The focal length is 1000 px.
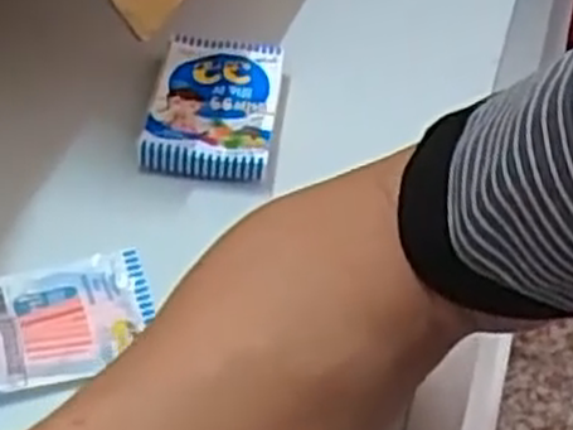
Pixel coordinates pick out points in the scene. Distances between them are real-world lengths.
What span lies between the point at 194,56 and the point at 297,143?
23.4 cm

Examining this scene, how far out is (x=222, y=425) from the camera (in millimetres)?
302

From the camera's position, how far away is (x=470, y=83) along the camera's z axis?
0.855m

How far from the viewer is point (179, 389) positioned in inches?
11.88

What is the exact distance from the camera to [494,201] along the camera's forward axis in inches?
12.58

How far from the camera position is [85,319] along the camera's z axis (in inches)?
17.82

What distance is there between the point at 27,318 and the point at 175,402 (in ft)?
0.567

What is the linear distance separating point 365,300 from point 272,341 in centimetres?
3.7

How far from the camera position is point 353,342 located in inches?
13.08

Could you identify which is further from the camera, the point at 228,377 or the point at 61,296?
the point at 61,296

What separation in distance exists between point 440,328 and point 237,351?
0.089m

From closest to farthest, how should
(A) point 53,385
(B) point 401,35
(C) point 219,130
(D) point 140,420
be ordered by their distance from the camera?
(D) point 140,420
(A) point 53,385
(C) point 219,130
(B) point 401,35

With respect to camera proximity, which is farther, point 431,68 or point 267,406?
point 431,68

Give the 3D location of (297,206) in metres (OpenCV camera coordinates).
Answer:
(0.004, -0.003, 0.367)

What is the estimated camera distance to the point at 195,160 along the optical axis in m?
0.522

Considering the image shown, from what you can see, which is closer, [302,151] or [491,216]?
[491,216]

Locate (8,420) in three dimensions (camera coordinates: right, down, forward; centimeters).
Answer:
(-11.6, 8.5, 42.5)

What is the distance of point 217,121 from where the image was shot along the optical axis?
0.550 meters

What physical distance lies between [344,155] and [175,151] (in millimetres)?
340

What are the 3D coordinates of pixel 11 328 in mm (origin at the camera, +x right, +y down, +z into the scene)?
(-119, 49, 441)

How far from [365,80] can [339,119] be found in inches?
1.55

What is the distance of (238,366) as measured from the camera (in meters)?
0.311

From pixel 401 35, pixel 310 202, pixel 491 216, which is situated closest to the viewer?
pixel 491 216
